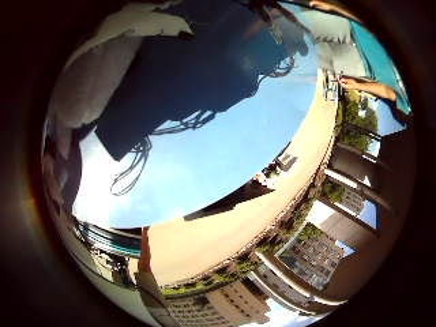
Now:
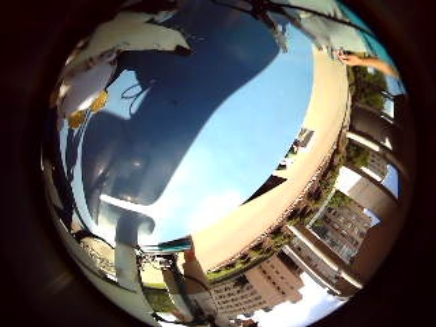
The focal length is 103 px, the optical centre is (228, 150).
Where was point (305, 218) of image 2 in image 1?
[275, 247]
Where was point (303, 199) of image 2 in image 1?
[274, 227]
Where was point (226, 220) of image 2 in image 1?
[191, 235]
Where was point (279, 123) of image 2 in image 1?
[290, 95]
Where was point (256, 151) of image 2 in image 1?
[267, 109]
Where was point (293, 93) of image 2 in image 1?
[302, 79]
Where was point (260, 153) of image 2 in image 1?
[271, 115]
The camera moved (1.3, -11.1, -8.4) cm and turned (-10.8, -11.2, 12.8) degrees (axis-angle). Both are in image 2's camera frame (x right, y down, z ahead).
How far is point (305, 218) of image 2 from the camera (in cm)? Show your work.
In image 1: (275, 247)
Lens distortion: too large to triangulate
Depth by eye ≈ 422.2 cm
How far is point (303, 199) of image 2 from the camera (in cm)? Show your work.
In image 1: (274, 227)
Lens distortion: too large to triangulate
Depth by eye ≈ 384.9 cm
